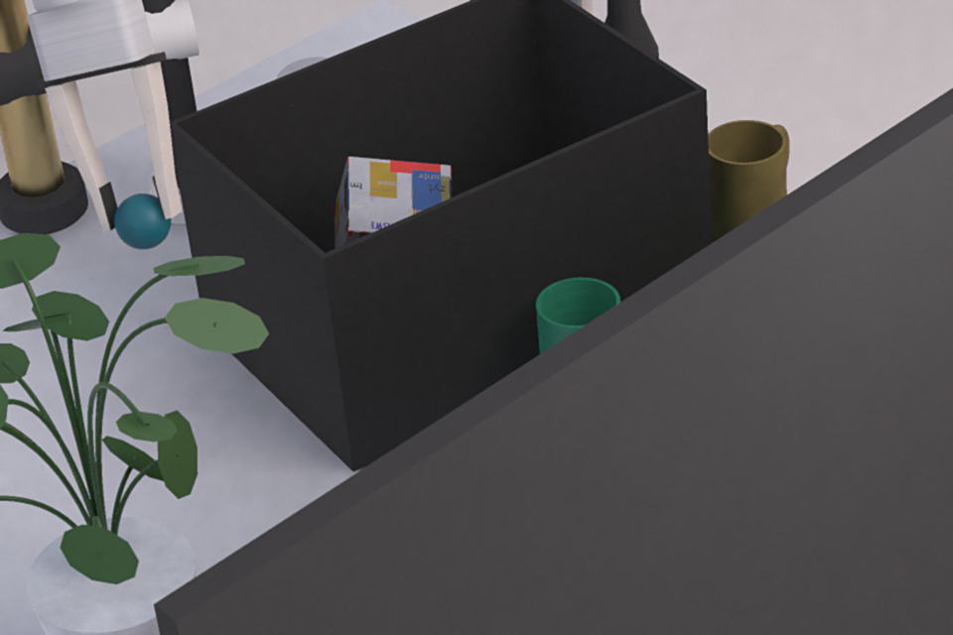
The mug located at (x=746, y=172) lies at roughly 2.35 m from the camera.
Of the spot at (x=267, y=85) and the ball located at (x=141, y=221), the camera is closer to the ball located at (x=141, y=221).
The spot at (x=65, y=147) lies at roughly 4.04 m from the camera.
